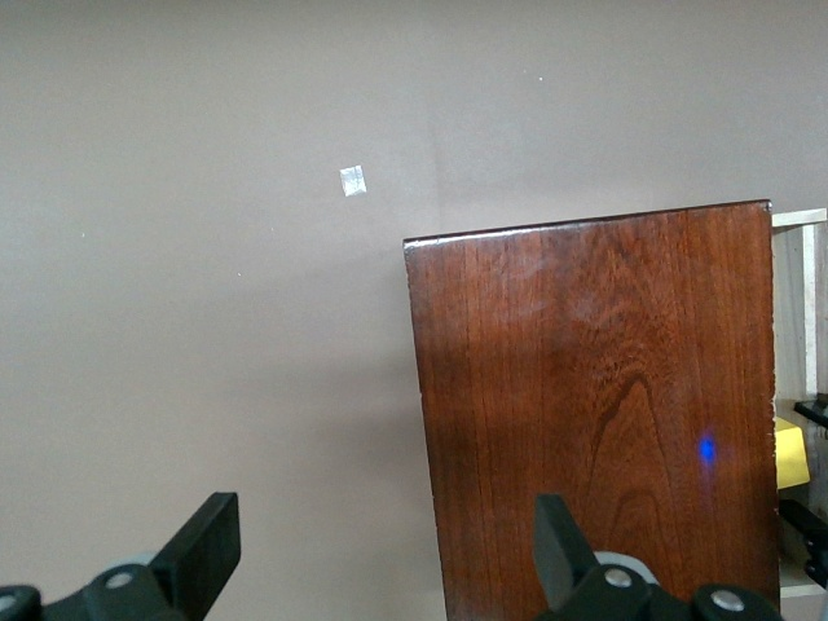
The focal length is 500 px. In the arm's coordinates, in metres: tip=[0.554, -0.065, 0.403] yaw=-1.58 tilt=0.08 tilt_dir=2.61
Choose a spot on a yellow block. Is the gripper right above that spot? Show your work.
Yellow block: pixel (792, 462)
Going straight down, the gripper lands at: (414, 359)
Gap right in the image: about 0.307 m
Gap up in the image: about -0.101 m
Image right, in the arm's axes = (cos(yaw), sin(yaw)) = (cos(-1.58), sin(-1.58)) = (-0.009, -1.000)
Image up, in the arm's axes = (-sin(yaw), cos(yaw)) = (1.000, -0.009)
Move = gap right * image right + gap up * image up = 0.307 * (-0.009, -1.000) + (-0.101) * (1.000, -0.009) = (-0.104, -0.306) m
Target = tip + move = (0.554, -0.065) + (-0.104, -0.306) = (0.450, -0.371) m
Distance to move = sqrt((-0.104)^2 + (-0.306)^2) = 0.323 m
Lined up (within 0.02 m)? 0.323 >= 0.02, so no
